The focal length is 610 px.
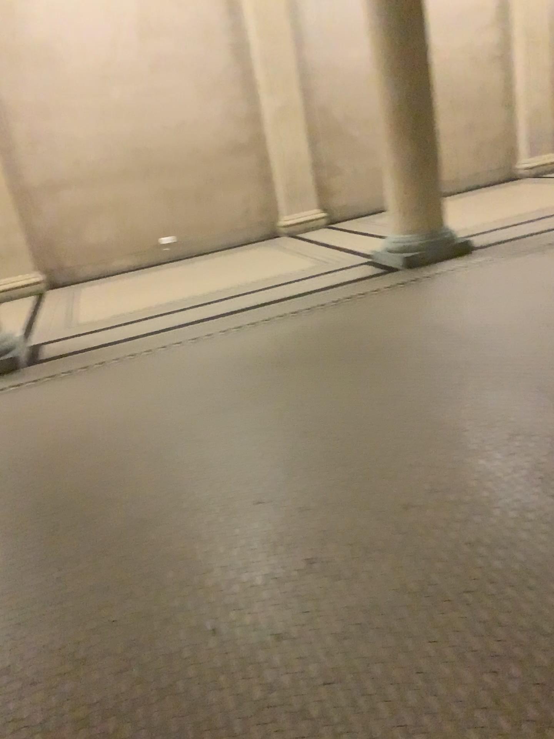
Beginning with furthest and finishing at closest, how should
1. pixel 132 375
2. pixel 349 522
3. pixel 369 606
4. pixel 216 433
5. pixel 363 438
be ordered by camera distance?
pixel 132 375, pixel 216 433, pixel 363 438, pixel 349 522, pixel 369 606

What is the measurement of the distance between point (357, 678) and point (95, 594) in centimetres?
100

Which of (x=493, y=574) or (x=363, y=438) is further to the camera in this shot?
(x=363, y=438)

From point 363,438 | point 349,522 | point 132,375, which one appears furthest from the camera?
point 132,375

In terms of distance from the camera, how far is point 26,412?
4.04m

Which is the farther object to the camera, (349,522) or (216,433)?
(216,433)

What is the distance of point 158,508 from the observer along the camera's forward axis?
8.60 feet

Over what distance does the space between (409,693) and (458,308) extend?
3.22 metres

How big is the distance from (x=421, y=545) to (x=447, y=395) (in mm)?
1173

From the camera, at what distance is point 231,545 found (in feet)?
7.48

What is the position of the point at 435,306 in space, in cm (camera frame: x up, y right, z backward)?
(41, 119, -455)

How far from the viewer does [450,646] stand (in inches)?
66.1

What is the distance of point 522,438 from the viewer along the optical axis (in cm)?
260

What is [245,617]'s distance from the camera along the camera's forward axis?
191cm

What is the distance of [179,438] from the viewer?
10.6 feet

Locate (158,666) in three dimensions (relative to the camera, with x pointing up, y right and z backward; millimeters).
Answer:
(-893, -342, -1798)

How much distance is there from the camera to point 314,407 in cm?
329

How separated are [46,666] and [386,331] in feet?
9.78

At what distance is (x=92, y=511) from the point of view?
2703mm

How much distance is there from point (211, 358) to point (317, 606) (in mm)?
2698

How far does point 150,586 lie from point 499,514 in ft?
4.11

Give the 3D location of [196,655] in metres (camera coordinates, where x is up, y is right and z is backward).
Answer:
(-0.87, -0.23, -1.81)

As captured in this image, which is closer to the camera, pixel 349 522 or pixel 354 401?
pixel 349 522
